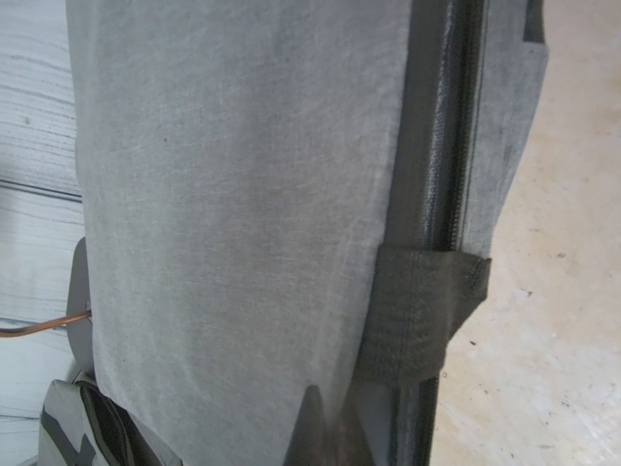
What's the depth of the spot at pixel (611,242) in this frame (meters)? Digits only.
0.100
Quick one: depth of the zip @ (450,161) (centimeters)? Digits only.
8.4
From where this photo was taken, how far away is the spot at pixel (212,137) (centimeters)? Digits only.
12.9
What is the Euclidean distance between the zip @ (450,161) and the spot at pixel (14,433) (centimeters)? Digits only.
65.1
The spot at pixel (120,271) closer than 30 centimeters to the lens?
yes
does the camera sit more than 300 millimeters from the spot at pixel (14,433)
yes
